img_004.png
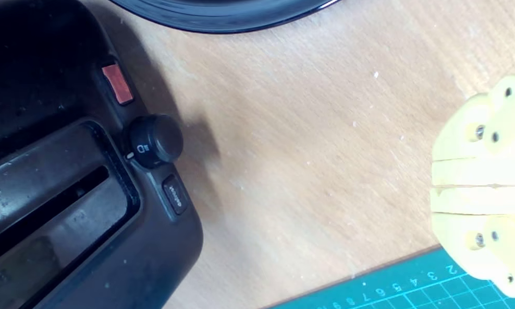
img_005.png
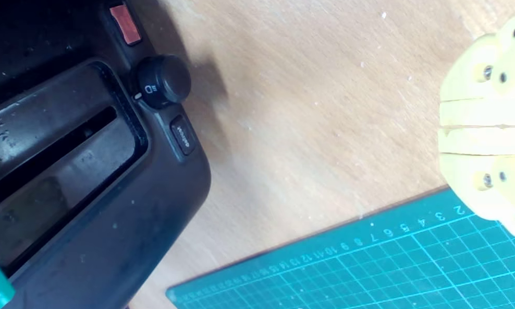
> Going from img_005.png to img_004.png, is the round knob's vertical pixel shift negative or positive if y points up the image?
Negative
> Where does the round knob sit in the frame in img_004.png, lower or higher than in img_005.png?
Lower
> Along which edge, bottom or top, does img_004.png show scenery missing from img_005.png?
Top
